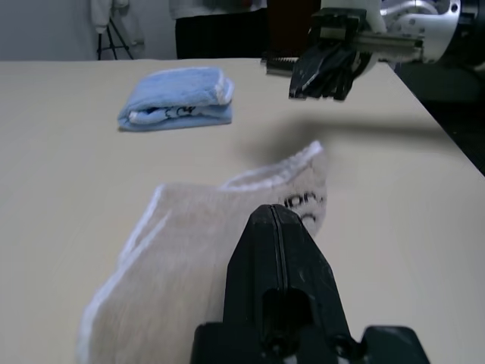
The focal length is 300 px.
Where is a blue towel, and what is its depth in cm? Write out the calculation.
Location: (179, 98)
Edge pixels: (126, 102), (232, 94)
Span in the image = sqrt((232 - 126)^2 + (102 - 94)^2) = 106 px
Actual span: about 14.6 cm
Depth = focal length * actual span / span in the image = 300 * 14.6 / 106 = 41.3 cm
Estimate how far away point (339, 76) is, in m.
0.260
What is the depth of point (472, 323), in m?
0.187
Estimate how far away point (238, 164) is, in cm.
34.2
